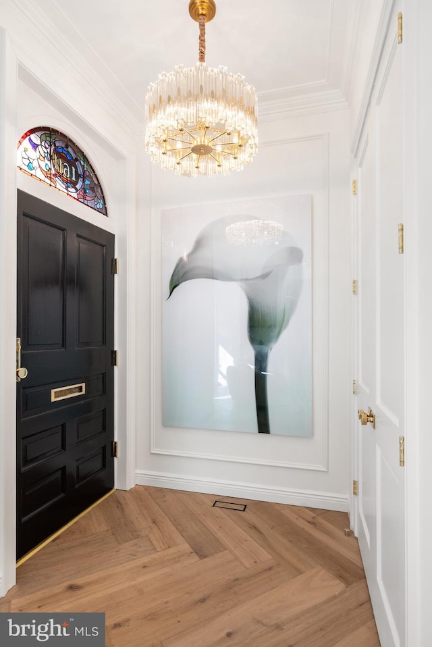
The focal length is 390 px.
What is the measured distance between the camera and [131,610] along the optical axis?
174 cm

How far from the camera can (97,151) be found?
9.43 feet

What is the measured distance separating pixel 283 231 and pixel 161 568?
2.27 meters

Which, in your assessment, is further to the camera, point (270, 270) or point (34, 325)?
point (270, 270)

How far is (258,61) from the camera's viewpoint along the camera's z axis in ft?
8.05

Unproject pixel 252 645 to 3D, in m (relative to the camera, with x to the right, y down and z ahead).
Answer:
(0.15, 1.29, 1.55)

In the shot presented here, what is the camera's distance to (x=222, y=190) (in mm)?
3010

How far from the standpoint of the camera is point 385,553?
1.50 meters

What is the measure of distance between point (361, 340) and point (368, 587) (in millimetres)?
1225

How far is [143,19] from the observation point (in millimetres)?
2117

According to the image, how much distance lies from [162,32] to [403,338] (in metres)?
2.17

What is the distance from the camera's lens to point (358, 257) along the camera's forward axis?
2297 mm

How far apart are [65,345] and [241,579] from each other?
66.1 inches

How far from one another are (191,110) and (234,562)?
2305mm

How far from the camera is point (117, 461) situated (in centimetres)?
309

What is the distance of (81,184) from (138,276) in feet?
2.70

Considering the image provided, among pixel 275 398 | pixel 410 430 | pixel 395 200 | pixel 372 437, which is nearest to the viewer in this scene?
pixel 410 430

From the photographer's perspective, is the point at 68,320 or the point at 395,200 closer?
the point at 395,200

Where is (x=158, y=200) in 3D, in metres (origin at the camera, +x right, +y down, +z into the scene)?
(-0.47, -1.01, 3.18)

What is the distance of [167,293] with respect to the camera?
3.12 meters

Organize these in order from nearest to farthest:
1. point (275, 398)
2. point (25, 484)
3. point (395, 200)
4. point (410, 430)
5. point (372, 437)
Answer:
1. point (410, 430)
2. point (395, 200)
3. point (372, 437)
4. point (25, 484)
5. point (275, 398)

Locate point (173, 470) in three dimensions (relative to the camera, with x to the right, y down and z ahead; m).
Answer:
(-0.34, 1.18, 3.11)

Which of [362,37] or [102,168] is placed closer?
[362,37]
